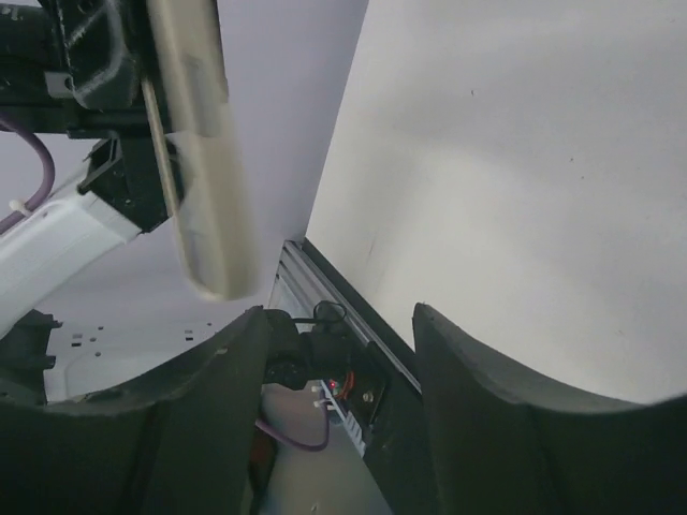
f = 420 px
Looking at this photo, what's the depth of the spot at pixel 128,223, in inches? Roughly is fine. 12 in
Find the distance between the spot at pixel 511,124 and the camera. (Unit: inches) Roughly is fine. 14 in
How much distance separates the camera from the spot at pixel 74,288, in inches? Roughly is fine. 27 in
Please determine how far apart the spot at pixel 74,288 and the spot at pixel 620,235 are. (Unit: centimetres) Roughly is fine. 76 cm
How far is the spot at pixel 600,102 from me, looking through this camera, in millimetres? 298 mm
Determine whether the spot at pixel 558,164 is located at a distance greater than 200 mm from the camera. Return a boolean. true
